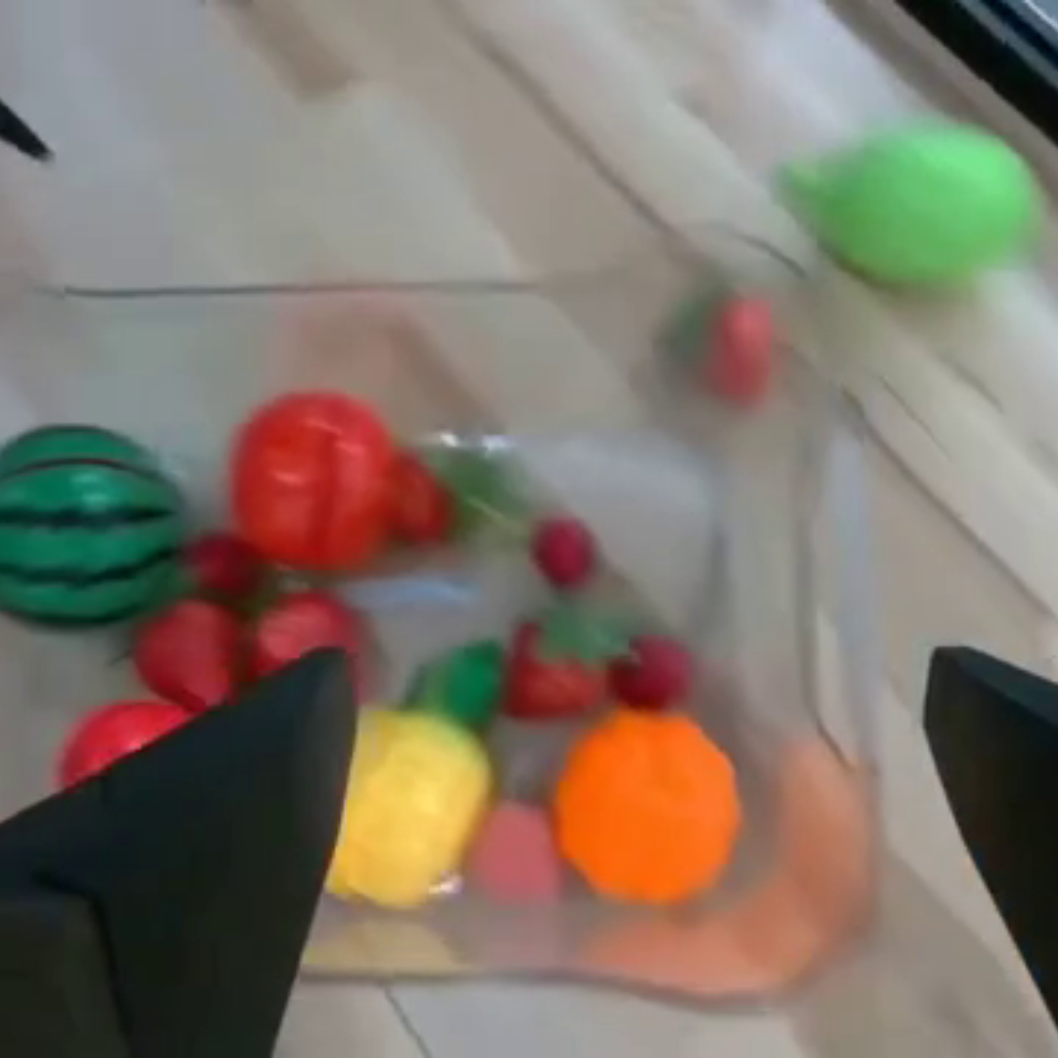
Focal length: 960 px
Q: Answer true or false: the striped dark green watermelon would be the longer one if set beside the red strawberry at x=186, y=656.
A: True.
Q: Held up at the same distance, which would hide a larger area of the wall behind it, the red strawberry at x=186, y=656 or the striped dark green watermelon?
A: The striped dark green watermelon.
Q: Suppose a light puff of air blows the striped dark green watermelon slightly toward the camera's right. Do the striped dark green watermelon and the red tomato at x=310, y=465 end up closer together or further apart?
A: Closer together.
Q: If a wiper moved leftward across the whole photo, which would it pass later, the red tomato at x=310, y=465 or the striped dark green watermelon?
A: The striped dark green watermelon.
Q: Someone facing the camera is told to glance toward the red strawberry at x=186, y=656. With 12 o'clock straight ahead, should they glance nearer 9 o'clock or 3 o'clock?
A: 3 o'clock.
